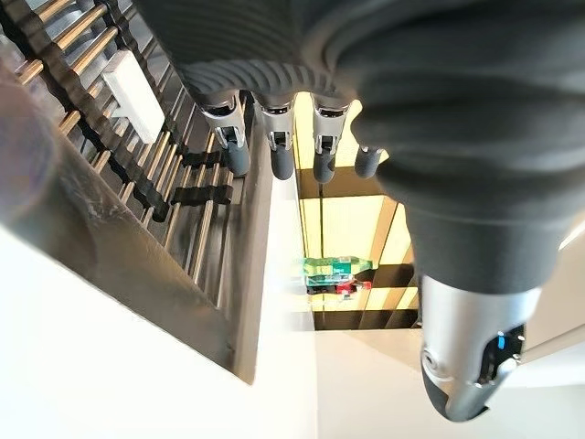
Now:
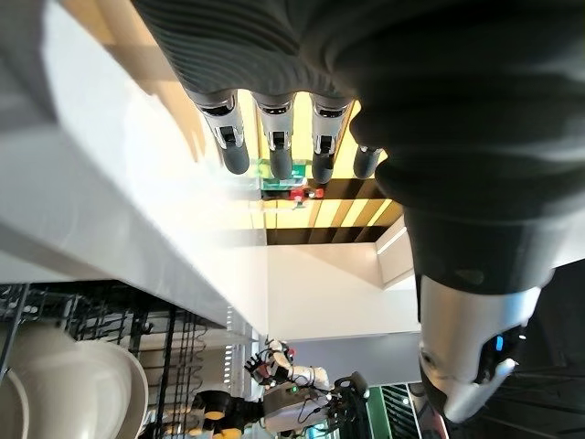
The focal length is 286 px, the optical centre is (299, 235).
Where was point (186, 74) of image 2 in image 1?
on the gripper
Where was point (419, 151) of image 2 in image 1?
on the gripper
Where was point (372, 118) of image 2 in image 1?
on the gripper
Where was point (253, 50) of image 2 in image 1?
on the gripper
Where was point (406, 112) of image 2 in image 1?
on the gripper
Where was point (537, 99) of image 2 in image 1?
on the gripper
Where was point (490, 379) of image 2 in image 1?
on the gripper
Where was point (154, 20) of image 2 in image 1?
on the gripper
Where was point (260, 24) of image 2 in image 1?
on the gripper
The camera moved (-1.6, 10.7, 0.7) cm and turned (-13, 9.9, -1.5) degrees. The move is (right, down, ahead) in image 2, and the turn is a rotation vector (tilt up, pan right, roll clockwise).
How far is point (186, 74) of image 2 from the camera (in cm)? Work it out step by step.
Match in image 1: it moves with the camera, so can't triangulate
Depth by eye ≈ 8.7 cm
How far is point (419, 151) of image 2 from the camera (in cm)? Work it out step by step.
Match in image 1: it moves with the camera, so can't triangulate
Depth by eye ≈ 5.7 cm
